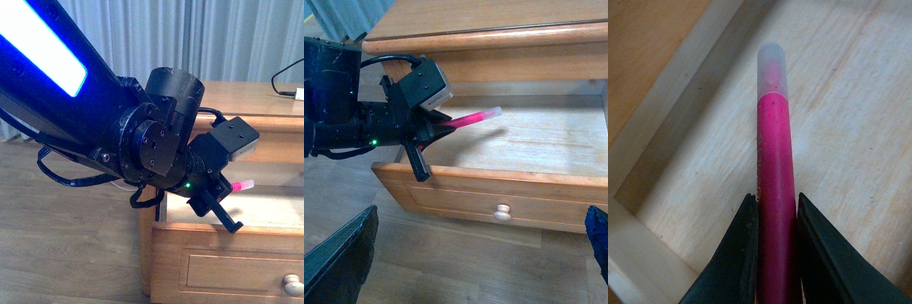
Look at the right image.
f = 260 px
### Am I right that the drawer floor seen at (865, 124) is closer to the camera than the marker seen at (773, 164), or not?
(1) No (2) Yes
1

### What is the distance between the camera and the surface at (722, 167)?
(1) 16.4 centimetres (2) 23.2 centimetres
2

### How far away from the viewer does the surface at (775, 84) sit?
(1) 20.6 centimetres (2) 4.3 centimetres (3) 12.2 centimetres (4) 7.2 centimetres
3

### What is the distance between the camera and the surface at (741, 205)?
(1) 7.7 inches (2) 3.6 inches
2

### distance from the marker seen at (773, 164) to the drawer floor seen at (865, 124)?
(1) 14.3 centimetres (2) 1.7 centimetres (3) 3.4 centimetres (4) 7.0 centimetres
1

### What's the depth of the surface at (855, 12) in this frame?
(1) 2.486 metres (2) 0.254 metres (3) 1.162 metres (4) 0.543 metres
2

